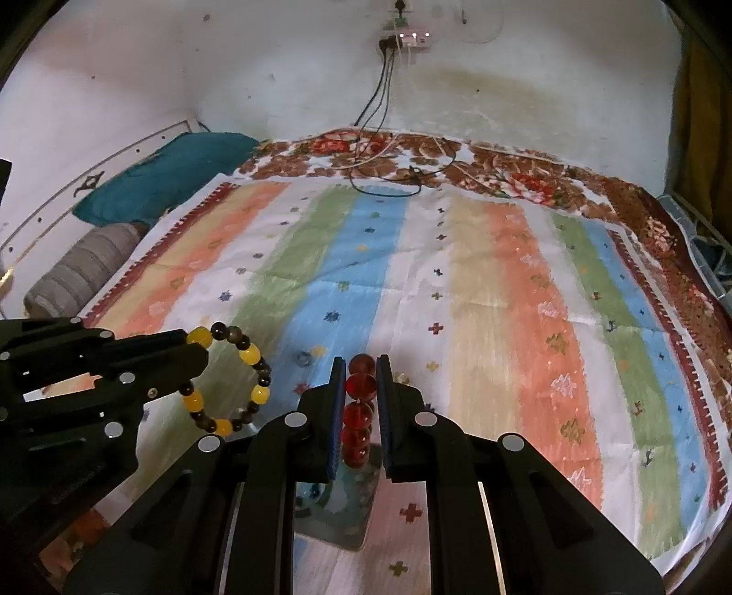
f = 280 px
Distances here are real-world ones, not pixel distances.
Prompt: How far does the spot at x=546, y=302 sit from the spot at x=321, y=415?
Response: 0.440 m or so.

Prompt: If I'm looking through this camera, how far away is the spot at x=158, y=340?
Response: Approximately 0.108 m.

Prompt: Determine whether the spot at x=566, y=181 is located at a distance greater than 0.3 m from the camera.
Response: yep

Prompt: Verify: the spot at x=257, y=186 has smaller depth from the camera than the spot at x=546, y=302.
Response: nope

